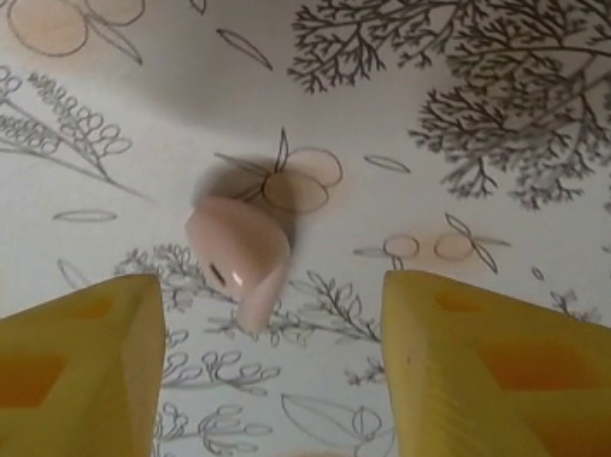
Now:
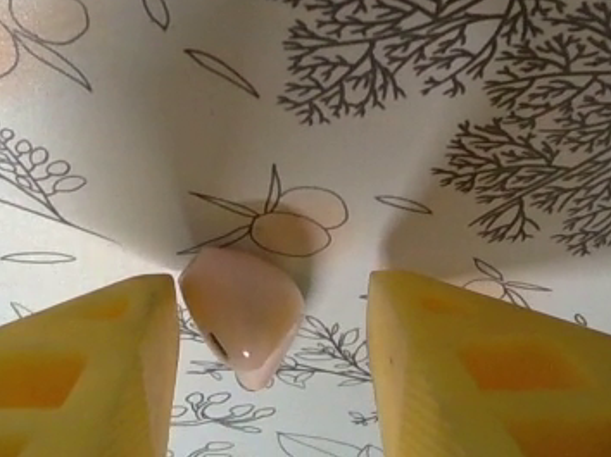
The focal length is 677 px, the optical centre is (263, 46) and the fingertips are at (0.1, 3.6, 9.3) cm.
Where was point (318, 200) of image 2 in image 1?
[318, 160]
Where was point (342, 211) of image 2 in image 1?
[337, 170]
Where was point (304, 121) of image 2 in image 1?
[307, 90]
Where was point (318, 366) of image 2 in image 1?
[317, 323]
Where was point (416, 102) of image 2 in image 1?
[394, 73]
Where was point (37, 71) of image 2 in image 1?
[100, 48]
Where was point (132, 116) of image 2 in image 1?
[172, 85]
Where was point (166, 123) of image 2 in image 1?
[199, 91]
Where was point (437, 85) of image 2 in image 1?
[410, 59]
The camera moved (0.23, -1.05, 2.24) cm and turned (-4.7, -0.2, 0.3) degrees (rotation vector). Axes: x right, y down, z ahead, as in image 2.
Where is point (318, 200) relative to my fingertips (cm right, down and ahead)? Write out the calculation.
In image 1: (318, 160)
Lens distortion: small
Corrected for the turn = (318, 160) rotated by (4.7, 0.2, -0.3) degrees = (320, 103)
Shift in y = 103 - 200 = -97 px
Pixels from centre = 103 - 46 = 57 px
Depth = (focal length * move down - pixels from centre * move ahead) / shift = (677 * (-1.05) - 57 * 2.24) / (-97) = (-710.85 - 127.68) / (-97) = -838.53 / (-97) = 8.6 cm
Right of the camera = (x - centre x) * depth / focal length = (318 - 263) * 8.6 / 677 = 0.7 cm
Down from the camera = (y - centre y) * depth / focal length = (200 - 46) * 8.6 / 677 = 2.0 cm
From the fingertips = (right, down, depth) - fingertips = (0.7, 2.0, 8.6) - (0.1, 3.6, 9.3) = (0.6, -1.6, -0.7) cm
Would the fingertips close on that exact spot? maybe
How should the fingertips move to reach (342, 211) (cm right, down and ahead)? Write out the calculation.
In image 1: (337, 170)
Lens distortion: small
Corrected for the turn = (337, 170) rotated by (4.7, 0.2, -0.3) degrees = (339, 113)
Shift in y = 113 - 211 = -98 px
Pixels from centre = 113 - 46 = 67 px
Depth = (focal length * move down - pixels from centre * move ahead) / shift = (677 * (-1.05) - 67 * 2.24) / (-98) = (-710.85 - 150.08) / (-98) = -860.93 / (-98) = 8.8 cm
Right of the camera = (x - centre x) * depth / focal length = (342 - 263) * 8.8 / 677 = 1.0 cm
Down from the camera = (y - centre y) * depth / focal length = (211 - 46) * 8.8 / 677 = 2.1 cm
From the fingertips = (right, down, depth) - fingertips = (1.0, 2.1, 8.8) - (0.1, 3.6, 9.3) = (0.9, -1.5, -0.5) cm
Would the fingertips close on that exact spot? maybe
